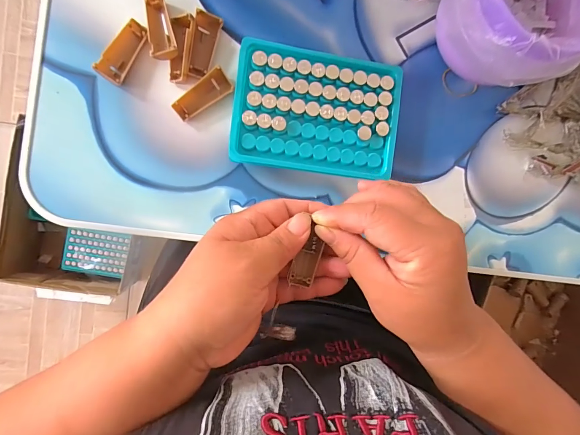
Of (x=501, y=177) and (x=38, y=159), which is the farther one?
(x=501, y=177)

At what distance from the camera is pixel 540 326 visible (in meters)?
0.594

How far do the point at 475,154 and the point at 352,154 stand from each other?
0.125 meters

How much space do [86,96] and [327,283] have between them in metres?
0.234

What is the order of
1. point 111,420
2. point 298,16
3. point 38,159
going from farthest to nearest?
point 298,16 > point 38,159 > point 111,420

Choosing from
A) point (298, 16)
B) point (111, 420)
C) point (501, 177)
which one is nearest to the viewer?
point (111, 420)

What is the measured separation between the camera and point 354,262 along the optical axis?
0.685 ft

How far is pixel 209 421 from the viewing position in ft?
0.565

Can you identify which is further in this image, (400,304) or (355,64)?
(355,64)

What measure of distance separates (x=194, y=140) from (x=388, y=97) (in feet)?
0.531

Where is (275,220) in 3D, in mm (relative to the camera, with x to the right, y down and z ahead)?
(-10, 2, 223)

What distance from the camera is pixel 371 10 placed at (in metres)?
0.291

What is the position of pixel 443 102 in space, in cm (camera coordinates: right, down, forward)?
(14.1, -10.5, 30.3)

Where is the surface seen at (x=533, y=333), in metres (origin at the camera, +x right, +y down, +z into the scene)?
(0.435, 0.208, 0.593)

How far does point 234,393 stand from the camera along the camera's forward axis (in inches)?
7.64

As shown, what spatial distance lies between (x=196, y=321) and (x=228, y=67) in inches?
8.09

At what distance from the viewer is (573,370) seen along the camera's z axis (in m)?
0.572

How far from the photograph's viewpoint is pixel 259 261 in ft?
0.608

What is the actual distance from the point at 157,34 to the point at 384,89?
185 mm

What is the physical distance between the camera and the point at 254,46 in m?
0.257

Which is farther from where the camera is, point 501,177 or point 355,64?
point 501,177

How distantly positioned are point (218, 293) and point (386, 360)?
14.4 cm

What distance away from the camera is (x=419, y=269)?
18.4cm
